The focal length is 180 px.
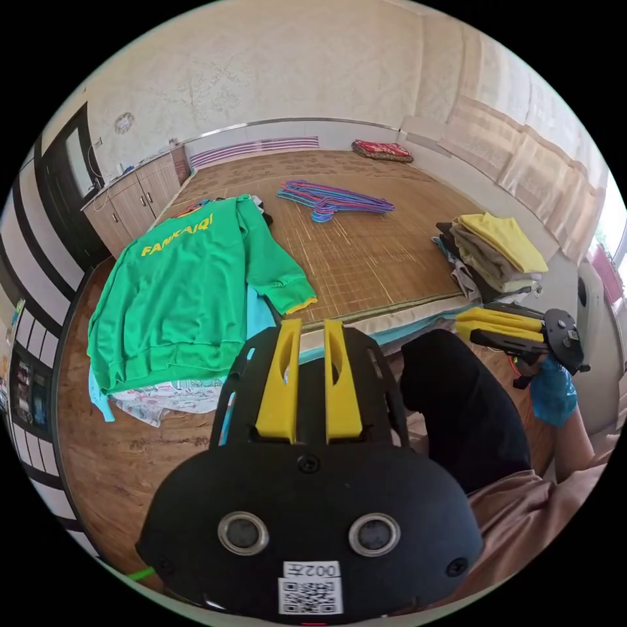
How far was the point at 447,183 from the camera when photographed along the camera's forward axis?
126.2 cm

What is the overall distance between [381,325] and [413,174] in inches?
71.27

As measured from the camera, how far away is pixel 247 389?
74 millimetres

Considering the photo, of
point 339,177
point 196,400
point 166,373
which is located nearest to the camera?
point 166,373

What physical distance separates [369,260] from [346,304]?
192 millimetres

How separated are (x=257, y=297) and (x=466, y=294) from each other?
628 mm

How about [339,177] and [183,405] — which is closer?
[183,405]

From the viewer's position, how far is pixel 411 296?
1.515 ft

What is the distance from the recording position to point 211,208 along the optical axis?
55.7 centimetres

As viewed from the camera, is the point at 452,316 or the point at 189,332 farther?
the point at 452,316

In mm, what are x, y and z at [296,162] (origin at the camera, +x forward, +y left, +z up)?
(1243, 172, 1330)

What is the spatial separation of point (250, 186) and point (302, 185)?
0.427 m

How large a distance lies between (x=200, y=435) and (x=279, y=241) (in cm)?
102.7

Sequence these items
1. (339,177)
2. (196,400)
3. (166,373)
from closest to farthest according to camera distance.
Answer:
(166,373) < (196,400) < (339,177)

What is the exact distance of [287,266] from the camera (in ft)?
1.530

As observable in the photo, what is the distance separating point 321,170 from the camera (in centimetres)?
110.3

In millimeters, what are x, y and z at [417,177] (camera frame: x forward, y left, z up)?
(1233, -917, 1282)

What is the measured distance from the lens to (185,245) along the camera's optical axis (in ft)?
1.591

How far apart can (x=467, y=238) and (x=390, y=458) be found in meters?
0.643

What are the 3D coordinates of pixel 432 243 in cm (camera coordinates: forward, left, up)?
(63.1, -47.7, 30.8)

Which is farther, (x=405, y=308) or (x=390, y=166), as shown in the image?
(x=390, y=166)

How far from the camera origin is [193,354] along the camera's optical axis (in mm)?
349

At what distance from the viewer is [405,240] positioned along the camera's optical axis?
61.8 cm
